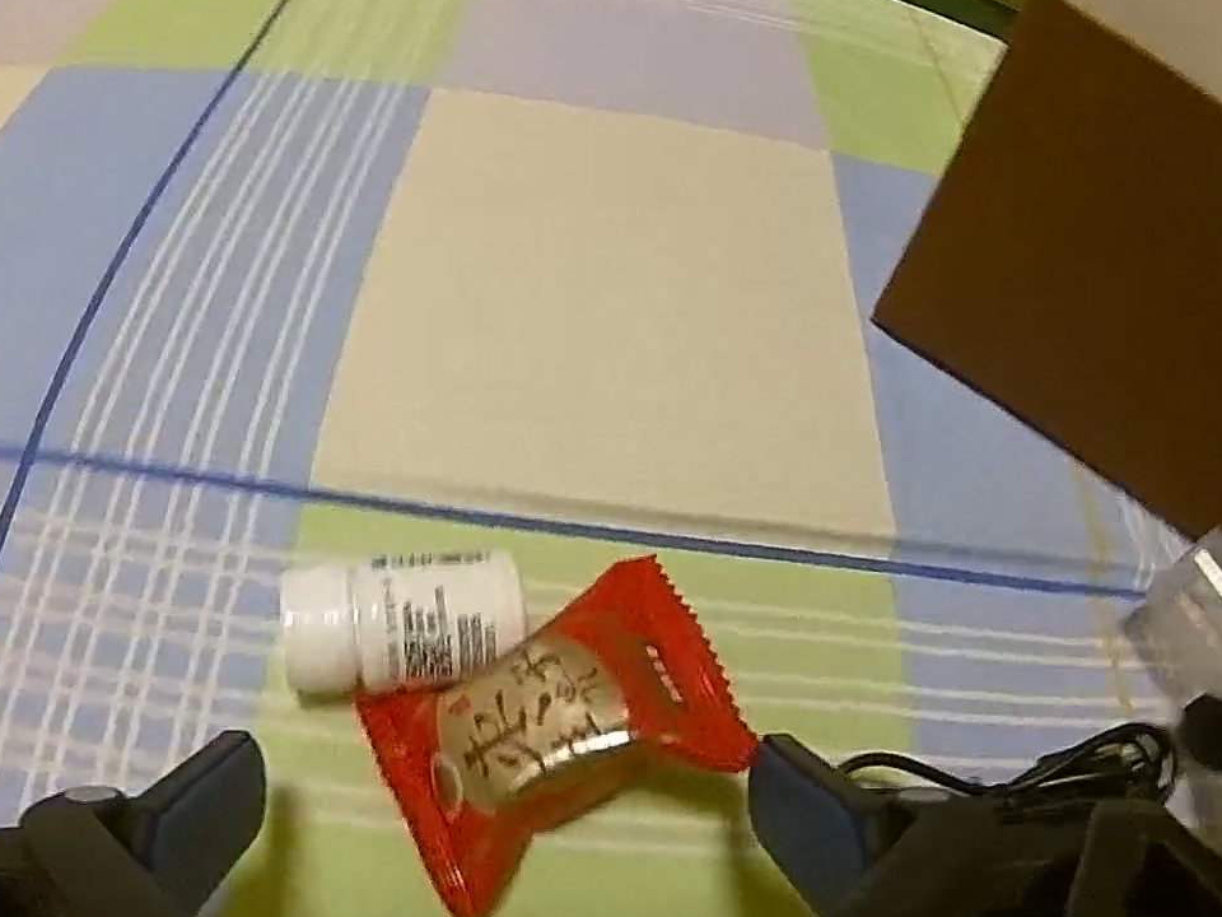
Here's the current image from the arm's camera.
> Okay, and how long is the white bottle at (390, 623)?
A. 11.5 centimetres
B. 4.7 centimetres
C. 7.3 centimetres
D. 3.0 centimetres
B. 4.7 centimetres
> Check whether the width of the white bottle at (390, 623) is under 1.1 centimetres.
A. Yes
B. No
B. No
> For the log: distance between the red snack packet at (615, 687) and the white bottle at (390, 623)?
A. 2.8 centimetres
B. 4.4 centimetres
B. 4.4 centimetres
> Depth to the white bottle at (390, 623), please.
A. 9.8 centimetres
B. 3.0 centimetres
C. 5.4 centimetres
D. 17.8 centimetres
D. 17.8 centimetres
